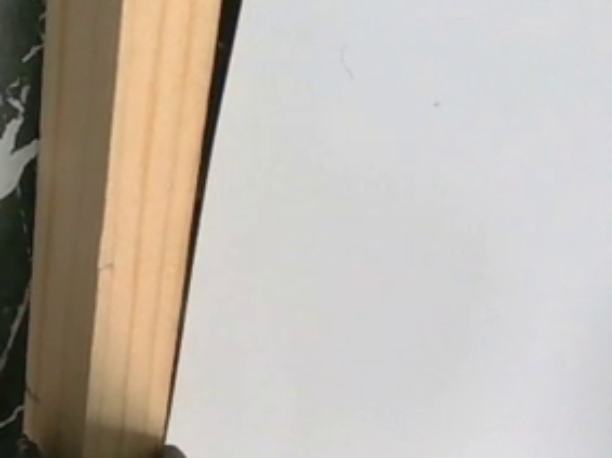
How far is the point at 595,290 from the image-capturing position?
0.244m

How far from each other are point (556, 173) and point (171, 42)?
0.119m

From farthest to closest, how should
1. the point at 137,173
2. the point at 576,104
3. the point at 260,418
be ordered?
the point at 576,104
the point at 260,418
the point at 137,173

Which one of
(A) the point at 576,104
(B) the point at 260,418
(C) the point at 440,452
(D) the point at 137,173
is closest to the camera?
(D) the point at 137,173

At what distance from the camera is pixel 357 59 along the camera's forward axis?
0.542ft

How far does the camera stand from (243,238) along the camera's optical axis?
0.163m

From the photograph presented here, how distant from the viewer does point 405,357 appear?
0.681 feet

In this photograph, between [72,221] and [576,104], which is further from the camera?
[576,104]

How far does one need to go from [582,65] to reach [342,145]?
63 millimetres

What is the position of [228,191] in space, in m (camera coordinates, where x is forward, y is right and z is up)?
(0.156, -0.013, 0.006)

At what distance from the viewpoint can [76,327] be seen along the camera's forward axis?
12.8 cm

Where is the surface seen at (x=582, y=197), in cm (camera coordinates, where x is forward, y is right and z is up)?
(22.5, 5.9, 0.6)

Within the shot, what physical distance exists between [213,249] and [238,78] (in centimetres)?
2.9

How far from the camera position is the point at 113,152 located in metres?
0.118

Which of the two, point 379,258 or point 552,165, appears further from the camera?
point 552,165

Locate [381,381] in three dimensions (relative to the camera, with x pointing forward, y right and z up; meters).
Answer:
(0.206, 0.016, -0.033)

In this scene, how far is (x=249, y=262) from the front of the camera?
16.6 cm

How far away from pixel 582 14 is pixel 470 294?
2.33 inches

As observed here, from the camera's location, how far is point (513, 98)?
19.7 centimetres

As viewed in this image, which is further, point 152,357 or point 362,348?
point 362,348

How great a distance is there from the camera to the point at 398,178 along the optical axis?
184 mm

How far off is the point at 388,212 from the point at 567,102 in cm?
4.8
